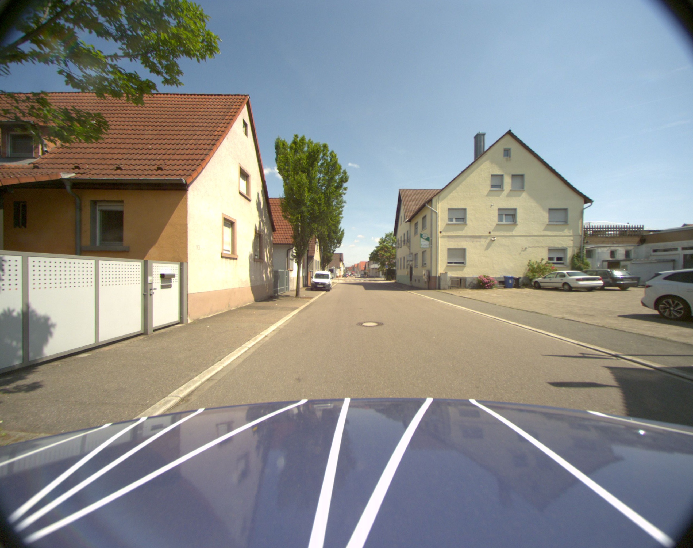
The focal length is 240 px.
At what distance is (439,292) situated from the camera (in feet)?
63.9

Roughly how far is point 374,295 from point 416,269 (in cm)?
1144

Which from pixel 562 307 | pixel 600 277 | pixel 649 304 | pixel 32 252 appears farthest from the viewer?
pixel 600 277

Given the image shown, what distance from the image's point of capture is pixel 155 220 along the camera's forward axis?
22.7 ft

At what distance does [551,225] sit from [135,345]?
27946 mm

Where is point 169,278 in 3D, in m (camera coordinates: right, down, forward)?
(-4.78, 0.05, 6.50)

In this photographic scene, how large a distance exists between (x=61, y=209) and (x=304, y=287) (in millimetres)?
19027

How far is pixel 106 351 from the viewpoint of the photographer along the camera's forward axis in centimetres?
481

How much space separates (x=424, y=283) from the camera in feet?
78.6

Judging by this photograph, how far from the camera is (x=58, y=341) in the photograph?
4034 millimetres

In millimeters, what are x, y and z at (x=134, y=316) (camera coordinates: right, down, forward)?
(-4787, 897, 5469)

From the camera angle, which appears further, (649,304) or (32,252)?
(649,304)

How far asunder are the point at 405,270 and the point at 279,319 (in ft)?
88.3

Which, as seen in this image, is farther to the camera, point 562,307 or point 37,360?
point 562,307

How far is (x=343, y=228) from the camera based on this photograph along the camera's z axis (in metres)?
25.6

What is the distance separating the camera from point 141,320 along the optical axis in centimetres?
558

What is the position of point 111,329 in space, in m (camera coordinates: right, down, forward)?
(-4.79, 1.07, 4.94)

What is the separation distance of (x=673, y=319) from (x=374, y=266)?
237ft

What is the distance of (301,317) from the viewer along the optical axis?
9.39 meters

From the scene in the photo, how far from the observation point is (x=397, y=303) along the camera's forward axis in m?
13.0

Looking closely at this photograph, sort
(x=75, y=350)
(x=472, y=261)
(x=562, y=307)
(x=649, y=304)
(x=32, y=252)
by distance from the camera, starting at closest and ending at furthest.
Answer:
(x=75, y=350)
(x=32, y=252)
(x=649, y=304)
(x=562, y=307)
(x=472, y=261)

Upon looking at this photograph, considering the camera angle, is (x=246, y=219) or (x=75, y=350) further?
(x=246, y=219)

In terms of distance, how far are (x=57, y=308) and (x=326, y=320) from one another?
6.24 meters
